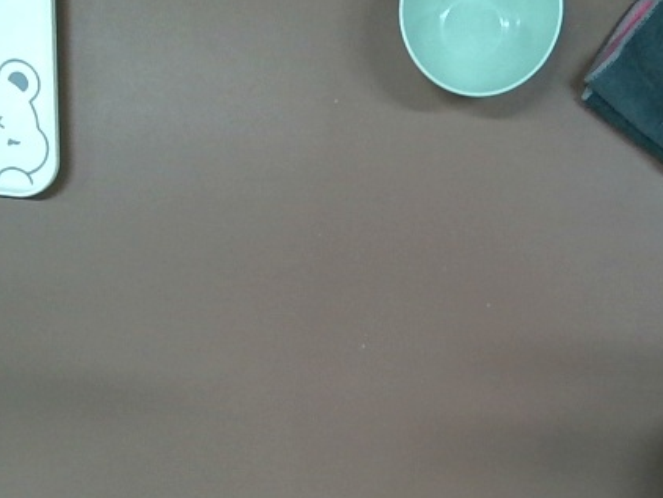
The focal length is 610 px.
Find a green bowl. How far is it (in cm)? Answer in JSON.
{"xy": [483, 8], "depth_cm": 47.9}
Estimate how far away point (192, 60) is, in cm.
50.1
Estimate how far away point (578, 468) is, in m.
0.579
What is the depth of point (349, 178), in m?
0.521
